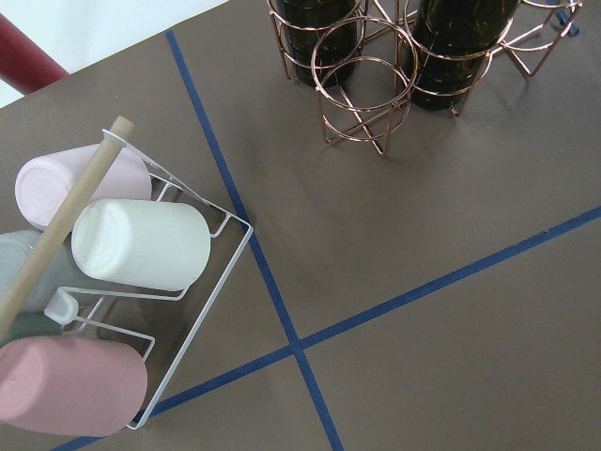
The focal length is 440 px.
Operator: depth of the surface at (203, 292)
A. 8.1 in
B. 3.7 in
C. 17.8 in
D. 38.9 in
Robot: C
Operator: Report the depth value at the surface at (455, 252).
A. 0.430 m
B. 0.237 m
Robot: A
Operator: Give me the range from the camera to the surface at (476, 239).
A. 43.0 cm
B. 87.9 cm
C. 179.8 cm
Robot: A
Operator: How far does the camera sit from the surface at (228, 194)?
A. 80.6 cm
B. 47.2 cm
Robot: B
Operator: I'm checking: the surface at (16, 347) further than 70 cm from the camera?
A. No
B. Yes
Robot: A
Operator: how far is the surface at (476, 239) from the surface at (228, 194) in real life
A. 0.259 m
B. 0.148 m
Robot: A
